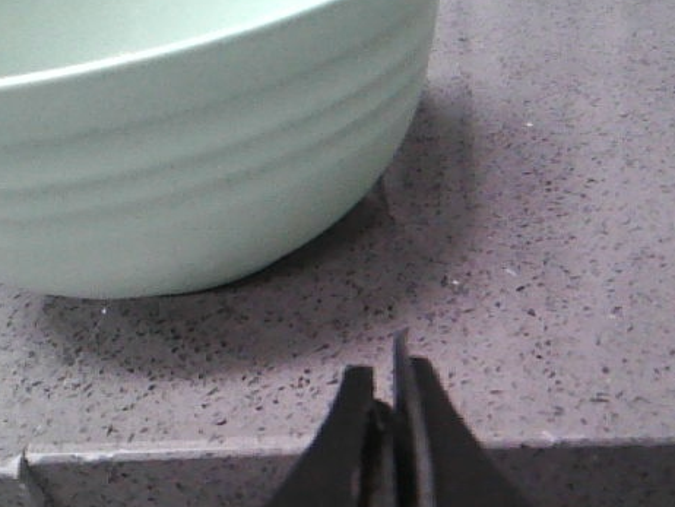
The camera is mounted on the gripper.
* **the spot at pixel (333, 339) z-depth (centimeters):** 21
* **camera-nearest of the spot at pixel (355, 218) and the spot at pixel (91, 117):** spot at pixel (91, 117)
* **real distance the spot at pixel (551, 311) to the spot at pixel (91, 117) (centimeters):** 13
